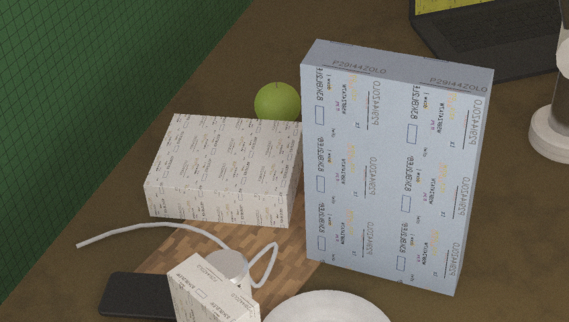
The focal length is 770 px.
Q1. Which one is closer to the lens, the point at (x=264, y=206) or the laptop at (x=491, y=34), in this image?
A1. the point at (x=264, y=206)

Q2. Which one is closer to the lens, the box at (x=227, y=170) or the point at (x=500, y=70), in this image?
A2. the box at (x=227, y=170)

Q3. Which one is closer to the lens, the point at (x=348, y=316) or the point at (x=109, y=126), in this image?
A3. the point at (x=348, y=316)

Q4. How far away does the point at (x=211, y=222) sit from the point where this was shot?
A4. 1.073 meters

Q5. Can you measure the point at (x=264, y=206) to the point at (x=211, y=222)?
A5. 0.087 meters

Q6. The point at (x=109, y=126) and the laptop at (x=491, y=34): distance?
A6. 0.756 meters

